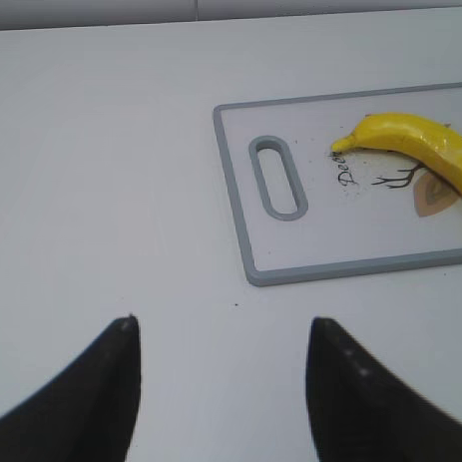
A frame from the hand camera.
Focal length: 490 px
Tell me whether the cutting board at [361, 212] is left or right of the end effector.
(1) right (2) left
1
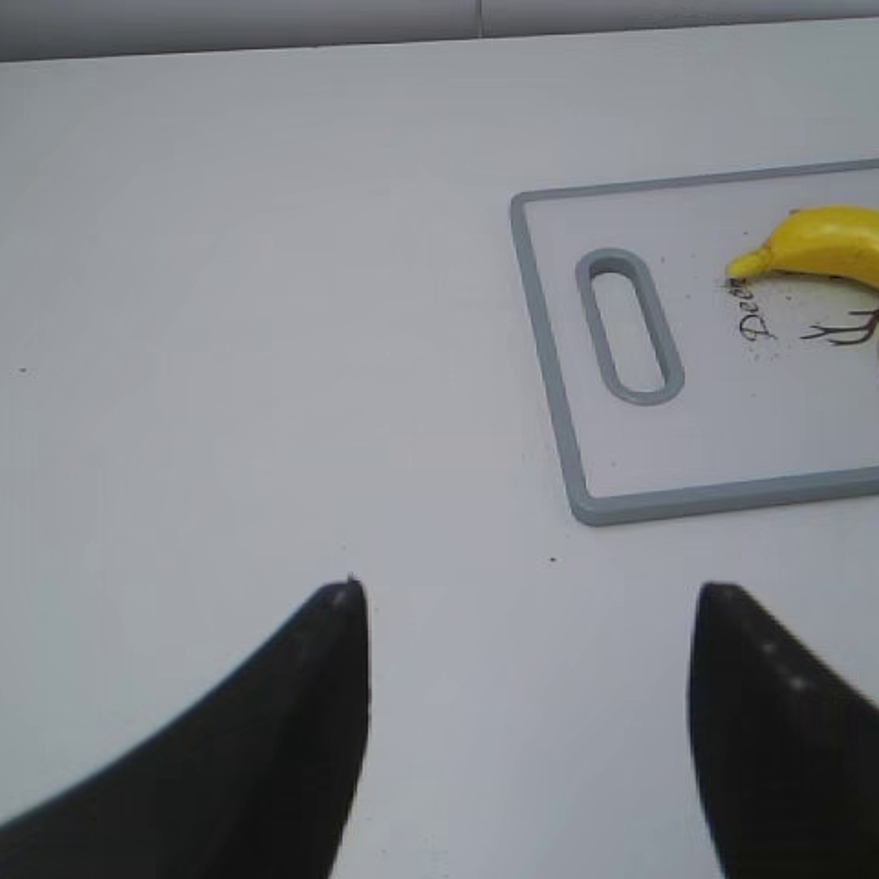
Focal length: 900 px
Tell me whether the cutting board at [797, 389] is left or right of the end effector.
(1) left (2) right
2
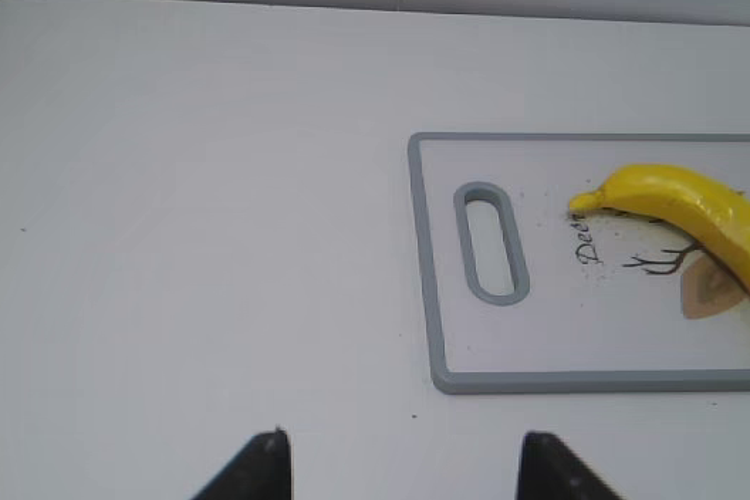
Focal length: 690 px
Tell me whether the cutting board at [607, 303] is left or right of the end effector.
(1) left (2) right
2
